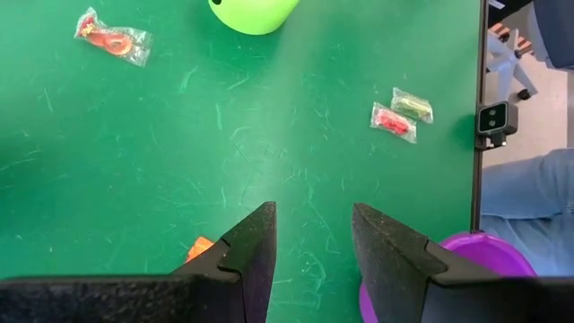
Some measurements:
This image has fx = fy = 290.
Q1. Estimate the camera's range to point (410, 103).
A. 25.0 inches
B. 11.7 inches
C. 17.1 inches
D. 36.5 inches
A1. C

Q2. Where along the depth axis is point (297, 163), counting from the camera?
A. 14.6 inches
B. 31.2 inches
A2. A

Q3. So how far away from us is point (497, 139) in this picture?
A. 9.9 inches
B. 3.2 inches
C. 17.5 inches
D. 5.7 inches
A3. C

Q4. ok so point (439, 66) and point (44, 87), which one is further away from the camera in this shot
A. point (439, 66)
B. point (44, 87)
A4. A

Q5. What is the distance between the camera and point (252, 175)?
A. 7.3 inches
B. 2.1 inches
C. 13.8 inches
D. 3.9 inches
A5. C

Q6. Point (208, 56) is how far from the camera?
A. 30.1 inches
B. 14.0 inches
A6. B

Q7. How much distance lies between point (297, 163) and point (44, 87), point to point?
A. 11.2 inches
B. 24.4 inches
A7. A

